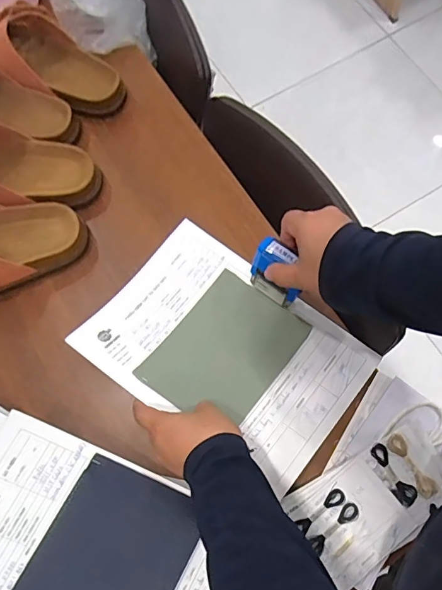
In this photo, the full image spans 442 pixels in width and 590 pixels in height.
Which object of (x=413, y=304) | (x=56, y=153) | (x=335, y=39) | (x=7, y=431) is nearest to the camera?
(x=413, y=304)

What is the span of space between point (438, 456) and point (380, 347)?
0.135m

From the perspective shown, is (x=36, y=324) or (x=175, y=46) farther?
(x=175, y=46)

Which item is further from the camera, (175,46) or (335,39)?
(335,39)

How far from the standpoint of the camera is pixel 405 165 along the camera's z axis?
5.009ft

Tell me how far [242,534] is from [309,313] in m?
0.290

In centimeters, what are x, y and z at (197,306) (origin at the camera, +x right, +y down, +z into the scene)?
(-2.6, 1.8, 55.0)

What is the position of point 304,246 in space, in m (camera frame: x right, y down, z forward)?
(0.081, -0.043, 0.434)

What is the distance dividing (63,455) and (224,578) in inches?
8.47

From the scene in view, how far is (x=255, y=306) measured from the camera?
0.537 m

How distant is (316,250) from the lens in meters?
0.423

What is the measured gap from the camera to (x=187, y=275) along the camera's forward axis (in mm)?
564

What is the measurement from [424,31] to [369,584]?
5.875 ft

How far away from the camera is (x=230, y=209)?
0.595 m

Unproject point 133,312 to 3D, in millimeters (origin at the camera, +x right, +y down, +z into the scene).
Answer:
(-101, 25, 549)

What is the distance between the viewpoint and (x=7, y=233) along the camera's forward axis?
22.95 inches

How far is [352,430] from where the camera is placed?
459 mm

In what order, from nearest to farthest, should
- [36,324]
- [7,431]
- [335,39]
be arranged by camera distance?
[7,431]
[36,324]
[335,39]

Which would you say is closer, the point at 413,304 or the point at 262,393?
the point at 413,304

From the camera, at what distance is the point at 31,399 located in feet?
1.713

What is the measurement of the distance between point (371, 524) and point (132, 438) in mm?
272

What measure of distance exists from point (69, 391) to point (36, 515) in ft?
0.482

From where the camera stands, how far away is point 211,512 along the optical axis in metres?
0.326
